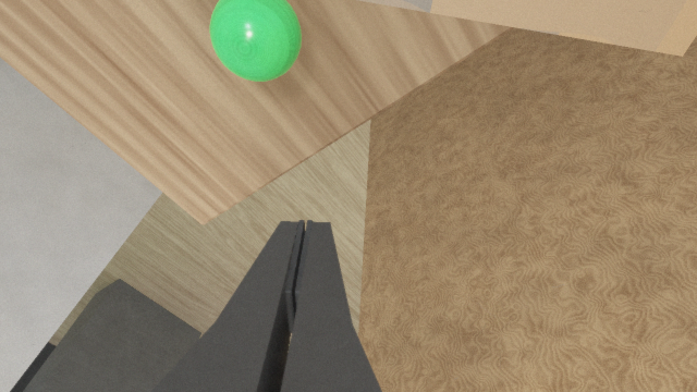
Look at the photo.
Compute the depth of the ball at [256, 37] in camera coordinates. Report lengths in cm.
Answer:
15.6 centimetres
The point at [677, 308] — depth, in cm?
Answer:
24.2 centimetres
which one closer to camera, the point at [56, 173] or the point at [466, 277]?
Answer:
The point at [466, 277]
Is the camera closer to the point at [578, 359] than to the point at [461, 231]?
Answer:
Yes
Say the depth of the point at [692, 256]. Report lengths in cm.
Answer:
25.8 centimetres
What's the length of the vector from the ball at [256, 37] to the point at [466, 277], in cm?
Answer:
28.9 centimetres
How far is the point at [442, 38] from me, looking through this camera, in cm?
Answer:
18.8 centimetres
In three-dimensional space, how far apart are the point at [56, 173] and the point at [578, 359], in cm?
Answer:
53.5 centimetres
